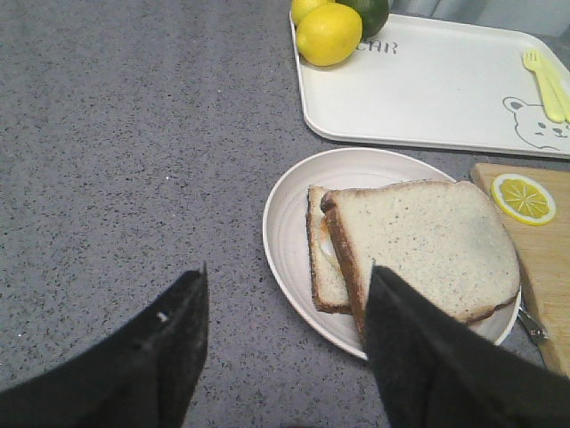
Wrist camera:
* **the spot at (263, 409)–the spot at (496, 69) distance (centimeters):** 52
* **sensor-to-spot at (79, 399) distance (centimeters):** 6
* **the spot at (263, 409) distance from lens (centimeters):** 26
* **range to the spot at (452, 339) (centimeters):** 8
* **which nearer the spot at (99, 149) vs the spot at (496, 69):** spot at (99, 149)
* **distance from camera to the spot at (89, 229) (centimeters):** 32
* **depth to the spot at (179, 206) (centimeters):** 35
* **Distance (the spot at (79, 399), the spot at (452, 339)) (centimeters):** 6
